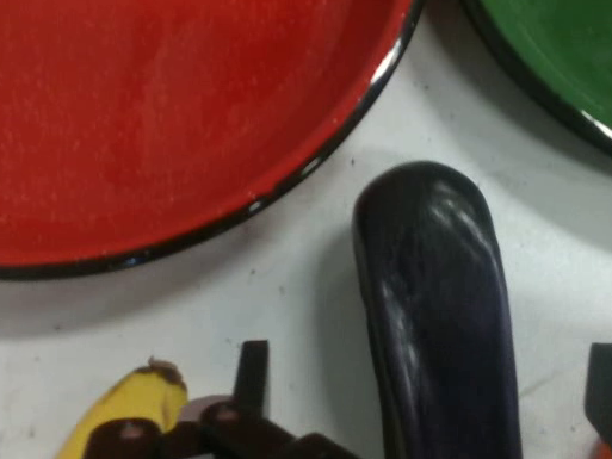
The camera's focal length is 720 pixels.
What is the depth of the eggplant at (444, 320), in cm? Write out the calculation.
True size ≈ 3.7 cm
Edges: (369, 332), (510, 311)
Size in pixels = sqrt((510 - 369)^2 + (332 - 311)^2) = 143 px
Distance from the camera = focal length * true size / size in pixels = 720 * 3.7 / 143 = 18.6 cm
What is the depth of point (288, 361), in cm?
22.8
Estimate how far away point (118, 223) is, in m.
0.233
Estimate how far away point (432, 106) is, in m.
0.246
